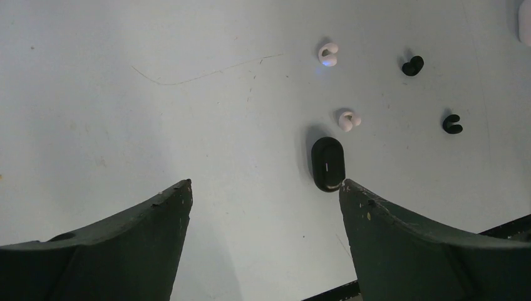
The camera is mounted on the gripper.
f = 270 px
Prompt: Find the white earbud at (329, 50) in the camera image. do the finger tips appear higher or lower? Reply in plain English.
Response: The finger tips are lower in the camera image.

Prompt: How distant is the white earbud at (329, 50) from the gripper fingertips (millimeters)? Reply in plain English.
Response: Something like 236 millimeters.

